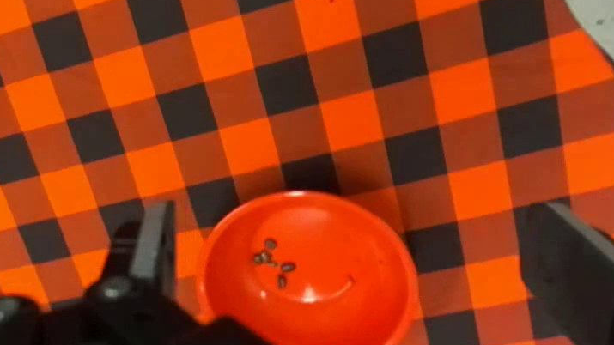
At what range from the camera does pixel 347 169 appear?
498 millimetres

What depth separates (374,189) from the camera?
50.3cm

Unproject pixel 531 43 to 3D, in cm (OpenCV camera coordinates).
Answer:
(15.3, -9.0, 45.5)

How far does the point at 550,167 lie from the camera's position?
0.488 metres

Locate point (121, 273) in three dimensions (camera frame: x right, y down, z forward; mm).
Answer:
(-36, 20, 120)

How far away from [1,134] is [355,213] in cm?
29.9

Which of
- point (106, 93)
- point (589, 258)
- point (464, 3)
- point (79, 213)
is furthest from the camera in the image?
point (79, 213)

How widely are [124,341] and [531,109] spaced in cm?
42.3

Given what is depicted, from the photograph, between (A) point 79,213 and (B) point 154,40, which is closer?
(B) point 154,40

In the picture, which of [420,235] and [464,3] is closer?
[464,3]

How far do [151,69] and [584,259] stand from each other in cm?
38.9

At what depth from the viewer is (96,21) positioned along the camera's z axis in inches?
18.22

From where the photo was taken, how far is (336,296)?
0.530 metres

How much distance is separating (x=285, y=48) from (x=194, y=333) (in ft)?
1.269

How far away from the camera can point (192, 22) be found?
46.0cm

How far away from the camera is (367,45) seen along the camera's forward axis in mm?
461

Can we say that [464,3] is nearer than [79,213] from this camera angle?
Yes

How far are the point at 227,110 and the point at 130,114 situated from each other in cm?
7.8

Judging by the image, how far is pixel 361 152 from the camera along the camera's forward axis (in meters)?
0.492

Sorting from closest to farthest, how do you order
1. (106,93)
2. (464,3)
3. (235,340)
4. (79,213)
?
1. (235,340)
2. (464,3)
3. (106,93)
4. (79,213)

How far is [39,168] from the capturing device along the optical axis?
1.682ft

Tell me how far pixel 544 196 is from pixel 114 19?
350 mm

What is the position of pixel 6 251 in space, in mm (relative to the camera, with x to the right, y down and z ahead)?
(-272, 72, 545)
